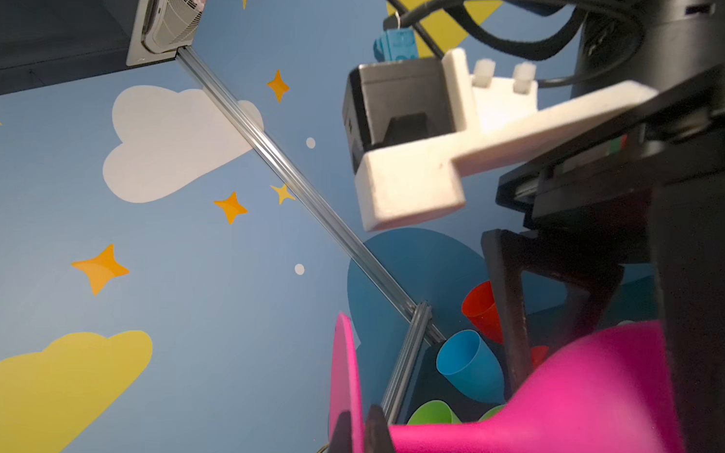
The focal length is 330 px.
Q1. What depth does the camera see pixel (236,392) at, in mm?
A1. 543 mm

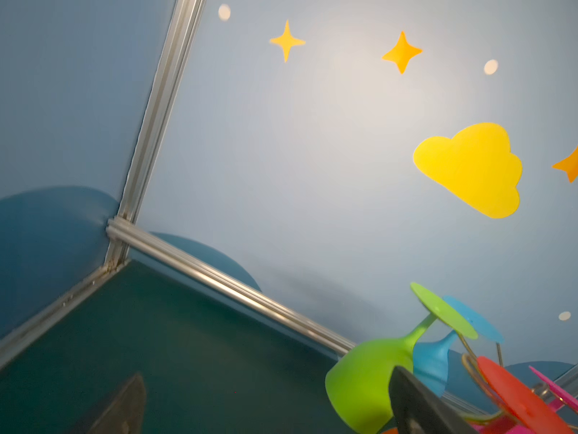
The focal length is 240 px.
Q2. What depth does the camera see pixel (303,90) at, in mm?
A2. 486 mm

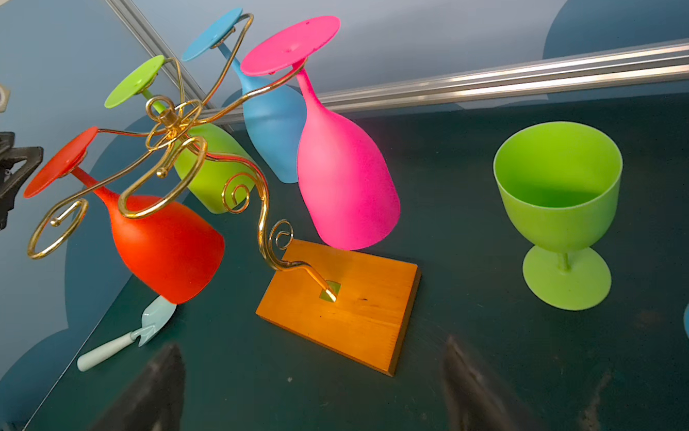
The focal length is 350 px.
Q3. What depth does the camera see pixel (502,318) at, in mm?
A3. 409 mm

